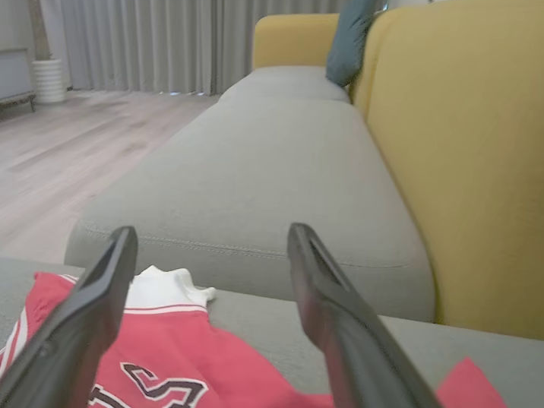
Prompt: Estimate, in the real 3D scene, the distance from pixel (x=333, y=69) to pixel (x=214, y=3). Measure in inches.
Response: Approx. 82.3 inches.

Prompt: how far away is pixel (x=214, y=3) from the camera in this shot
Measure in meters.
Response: Approx. 3.293 meters.

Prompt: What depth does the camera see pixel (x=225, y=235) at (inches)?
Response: Approx. 21.0 inches.

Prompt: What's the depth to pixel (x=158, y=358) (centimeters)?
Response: Approx. 26.2 centimeters.

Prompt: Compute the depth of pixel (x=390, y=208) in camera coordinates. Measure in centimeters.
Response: Approx. 65.1 centimeters.

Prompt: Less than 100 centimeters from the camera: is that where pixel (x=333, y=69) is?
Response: Nope.

